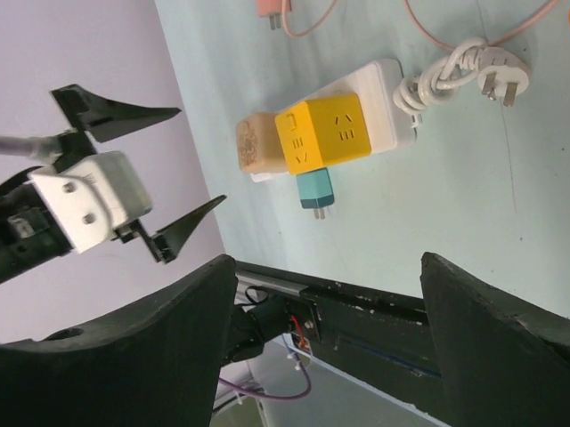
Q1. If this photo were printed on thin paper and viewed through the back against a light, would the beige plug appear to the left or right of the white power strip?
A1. right

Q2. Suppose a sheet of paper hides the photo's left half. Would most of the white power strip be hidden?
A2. no

